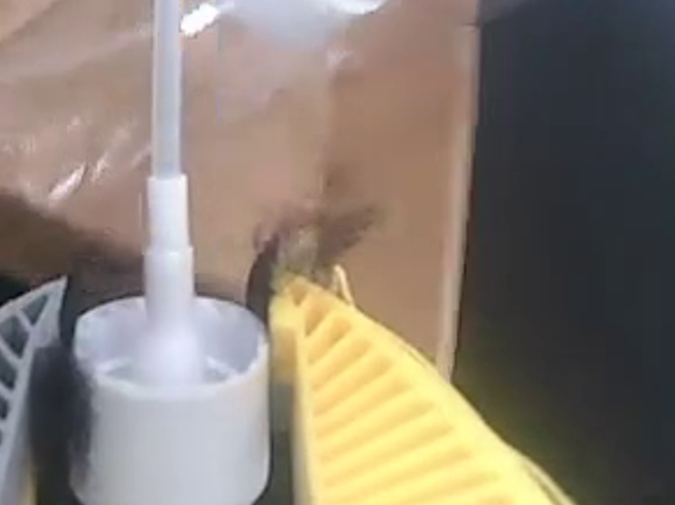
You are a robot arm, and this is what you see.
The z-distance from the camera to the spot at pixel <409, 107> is 30.7 centimetres.
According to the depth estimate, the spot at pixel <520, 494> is 9.6 centimetres from the camera.
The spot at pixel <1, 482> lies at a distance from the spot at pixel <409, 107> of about 22.7 centimetres.
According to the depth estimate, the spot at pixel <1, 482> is 9.5 centimetres from the camera.
